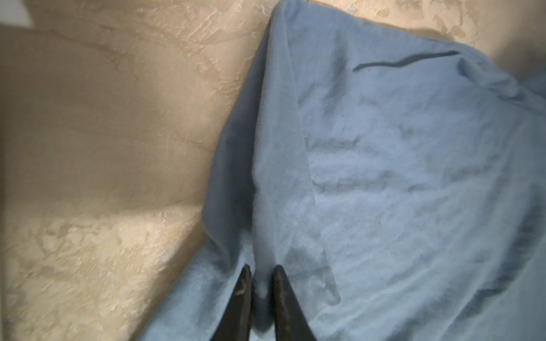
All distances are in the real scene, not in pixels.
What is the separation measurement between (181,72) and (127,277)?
0.406 ft

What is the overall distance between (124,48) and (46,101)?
0.049 m

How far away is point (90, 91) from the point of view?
0.353ft

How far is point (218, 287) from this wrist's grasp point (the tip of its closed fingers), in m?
0.052

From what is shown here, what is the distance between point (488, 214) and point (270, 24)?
10.44 inches

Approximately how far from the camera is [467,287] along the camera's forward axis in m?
0.184

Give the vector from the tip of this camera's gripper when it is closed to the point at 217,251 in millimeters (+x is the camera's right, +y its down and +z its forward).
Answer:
(-30, 4, 36)

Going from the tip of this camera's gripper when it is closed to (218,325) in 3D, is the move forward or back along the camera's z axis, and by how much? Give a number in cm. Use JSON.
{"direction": "back", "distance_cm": 3.3}

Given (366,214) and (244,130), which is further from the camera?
(366,214)

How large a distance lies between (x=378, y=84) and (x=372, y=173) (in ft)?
0.220

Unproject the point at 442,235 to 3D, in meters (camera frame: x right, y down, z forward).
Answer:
(0.164, 0.060, 0.174)

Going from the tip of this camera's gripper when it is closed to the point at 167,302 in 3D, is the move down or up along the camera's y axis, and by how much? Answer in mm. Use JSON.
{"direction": "down", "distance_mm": 32}

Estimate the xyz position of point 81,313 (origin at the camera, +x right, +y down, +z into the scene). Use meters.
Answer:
(-0.107, 0.082, 0.112)

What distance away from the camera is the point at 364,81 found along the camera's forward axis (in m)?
0.147

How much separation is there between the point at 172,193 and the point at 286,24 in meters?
0.132

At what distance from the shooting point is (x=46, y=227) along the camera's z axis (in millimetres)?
105

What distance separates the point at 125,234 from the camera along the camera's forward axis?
116 millimetres

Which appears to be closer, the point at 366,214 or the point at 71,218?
the point at 71,218

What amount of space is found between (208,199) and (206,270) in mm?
45

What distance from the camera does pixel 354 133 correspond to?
0.483 ft

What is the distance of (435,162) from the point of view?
0.168 m

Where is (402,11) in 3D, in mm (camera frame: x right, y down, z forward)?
(118, -122, 161)

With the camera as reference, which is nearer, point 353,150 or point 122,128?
point 122,128

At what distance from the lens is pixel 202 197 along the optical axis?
5.00 inches

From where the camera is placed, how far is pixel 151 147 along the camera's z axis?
11.7cm
